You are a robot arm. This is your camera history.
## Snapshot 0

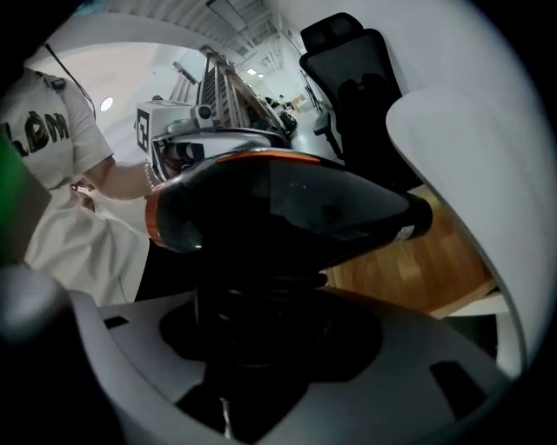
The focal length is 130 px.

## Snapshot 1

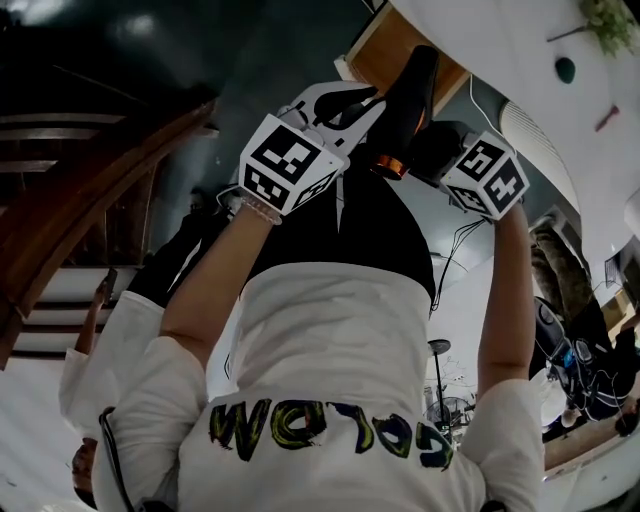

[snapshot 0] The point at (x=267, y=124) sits 1.634 m from the camera.
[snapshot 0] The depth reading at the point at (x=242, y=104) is 1.504 m.
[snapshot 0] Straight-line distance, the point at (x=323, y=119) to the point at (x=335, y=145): 0.161 m.
